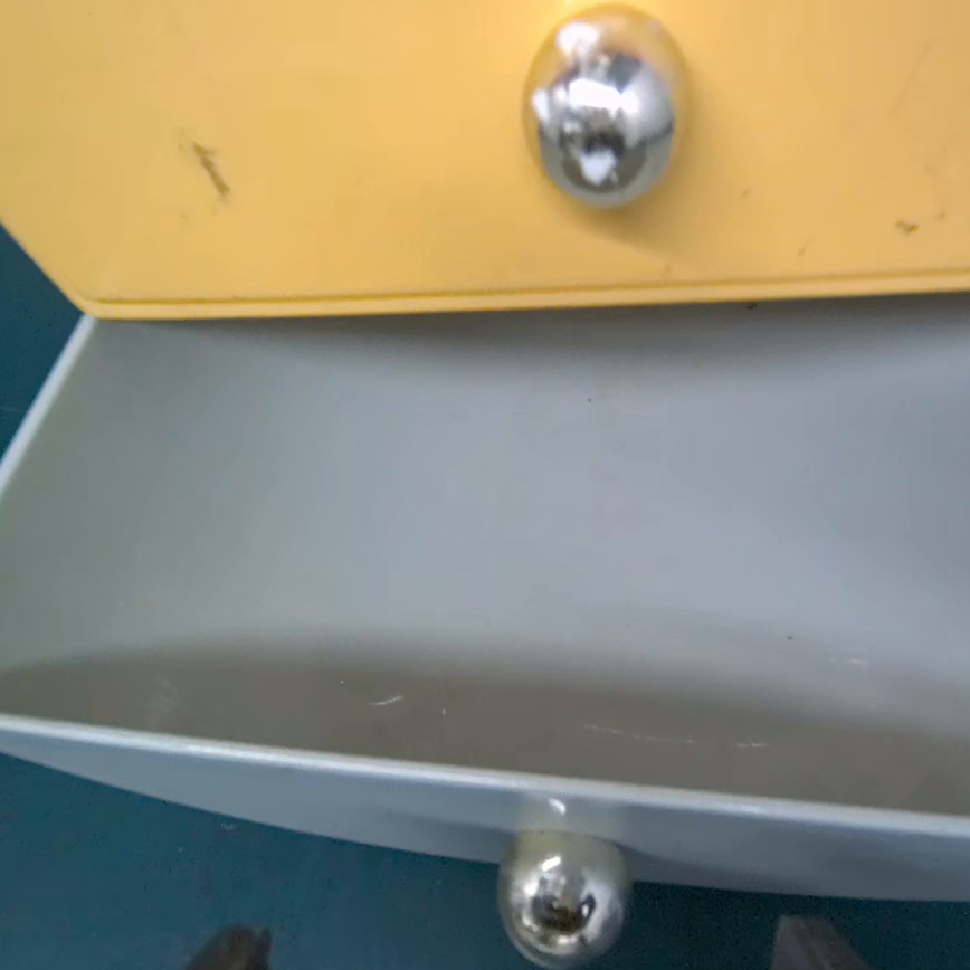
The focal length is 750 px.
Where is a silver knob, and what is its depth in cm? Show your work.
Position in the image: (605, 82)
Opposite edges: (528, 106), (683, 106)
Apparent size = 683 − 528 = 155 px
Real size ≈ 2.1 cm
Distance = focal length × real size ÷ apparent size = 750 × 2.1 ÷ 155 = 10.2 cm
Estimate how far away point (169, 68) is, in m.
0.112
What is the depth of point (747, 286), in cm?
13.1
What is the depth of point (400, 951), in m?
0.182
